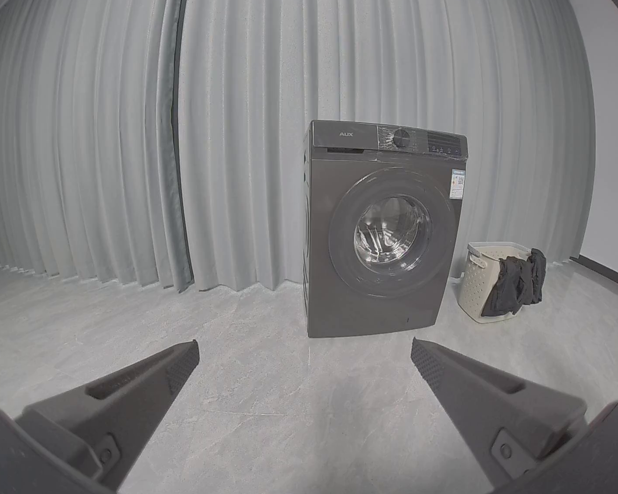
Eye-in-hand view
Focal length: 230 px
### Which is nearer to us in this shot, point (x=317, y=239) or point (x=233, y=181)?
point (x=317, y=239)

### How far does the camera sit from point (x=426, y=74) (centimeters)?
100.1 centimeters

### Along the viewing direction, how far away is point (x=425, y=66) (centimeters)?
98.7 centimeters

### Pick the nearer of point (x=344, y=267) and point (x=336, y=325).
point (x=344, y=267)

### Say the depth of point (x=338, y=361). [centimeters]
82.7 centimeters

